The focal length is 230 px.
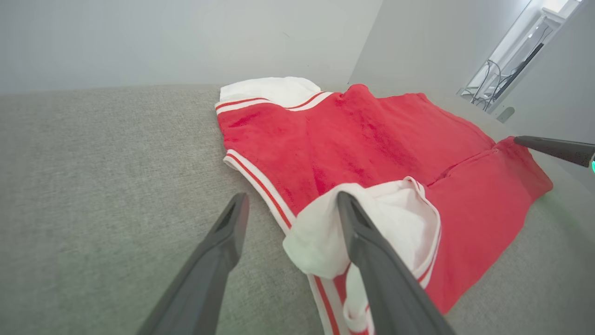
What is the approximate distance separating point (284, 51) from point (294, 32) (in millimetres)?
45

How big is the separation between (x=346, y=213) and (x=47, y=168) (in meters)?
0.201

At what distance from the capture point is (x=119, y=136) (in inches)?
7.26

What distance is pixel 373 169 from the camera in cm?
21.7

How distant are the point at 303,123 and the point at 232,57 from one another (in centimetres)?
32.6

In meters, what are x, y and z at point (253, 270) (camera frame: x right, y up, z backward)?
(-0.026, -0.066, -0.134)

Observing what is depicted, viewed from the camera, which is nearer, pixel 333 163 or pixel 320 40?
pixel 333 163

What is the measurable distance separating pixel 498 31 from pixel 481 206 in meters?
1.091

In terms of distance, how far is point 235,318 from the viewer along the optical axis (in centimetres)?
11.6

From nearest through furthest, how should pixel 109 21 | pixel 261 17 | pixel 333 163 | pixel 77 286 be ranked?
1. pixel 77 286
2. pixel 333 163
3. pixel 109 21
4. pixel 261 17

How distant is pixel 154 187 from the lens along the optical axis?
0.157 m

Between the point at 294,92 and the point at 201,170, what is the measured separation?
0.166m

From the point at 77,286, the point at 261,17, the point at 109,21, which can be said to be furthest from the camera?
the point at 261,17

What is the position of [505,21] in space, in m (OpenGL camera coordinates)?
(0.865, 0.574, -0.901)

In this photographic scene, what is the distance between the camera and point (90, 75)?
369 mm

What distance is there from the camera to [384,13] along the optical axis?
592 mm

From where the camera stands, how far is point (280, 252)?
0.145 metres

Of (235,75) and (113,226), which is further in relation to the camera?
(235,75)

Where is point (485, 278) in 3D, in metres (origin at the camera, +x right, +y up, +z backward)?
(0.153, -0.097, -0.179)

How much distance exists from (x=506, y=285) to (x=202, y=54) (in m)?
0.538

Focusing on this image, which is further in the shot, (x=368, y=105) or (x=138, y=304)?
(x=368, y=105)

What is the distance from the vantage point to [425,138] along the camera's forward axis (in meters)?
0.295

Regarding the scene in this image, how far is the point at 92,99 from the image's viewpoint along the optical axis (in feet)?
0.709
